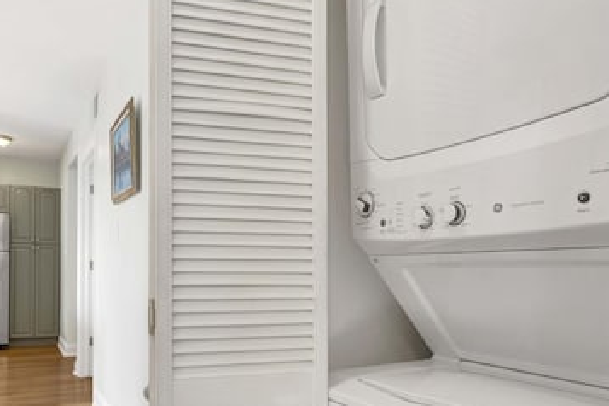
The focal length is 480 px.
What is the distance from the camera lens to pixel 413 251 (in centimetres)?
104

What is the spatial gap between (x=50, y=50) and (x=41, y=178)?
3542 millimetres

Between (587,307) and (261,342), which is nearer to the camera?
(587,307)

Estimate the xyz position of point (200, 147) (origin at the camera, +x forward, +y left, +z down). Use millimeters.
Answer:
(984, 219, -112)

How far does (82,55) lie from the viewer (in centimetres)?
312

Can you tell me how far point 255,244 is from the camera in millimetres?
1011

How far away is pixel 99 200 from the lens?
334 centimetres

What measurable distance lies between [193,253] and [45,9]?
2.32 meters

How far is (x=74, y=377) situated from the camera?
391cm

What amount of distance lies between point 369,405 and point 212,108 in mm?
663

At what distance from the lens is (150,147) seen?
96 centimetres

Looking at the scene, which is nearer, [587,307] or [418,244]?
[587,307]

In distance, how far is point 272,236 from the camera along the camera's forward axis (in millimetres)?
1030

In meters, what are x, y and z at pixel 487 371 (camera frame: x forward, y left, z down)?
(1.09, -0.38, 0.37)

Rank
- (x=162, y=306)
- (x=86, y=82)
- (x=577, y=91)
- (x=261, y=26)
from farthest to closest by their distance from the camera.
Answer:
(x=86, y=82), (x=261, y=26), (x=162, y=306), (x=577, y=91)

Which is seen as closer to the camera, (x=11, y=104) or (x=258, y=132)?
(x=258, y=132)

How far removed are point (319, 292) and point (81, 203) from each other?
370 centimetres

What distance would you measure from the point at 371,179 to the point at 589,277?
1.45ft

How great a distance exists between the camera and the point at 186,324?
3.05ft

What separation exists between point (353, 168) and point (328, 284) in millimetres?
275

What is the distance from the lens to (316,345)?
1040 millimetres

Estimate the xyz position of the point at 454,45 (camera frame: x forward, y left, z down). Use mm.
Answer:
(943, -248, -267)

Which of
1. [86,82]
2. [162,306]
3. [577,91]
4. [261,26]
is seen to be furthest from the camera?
[86,82]
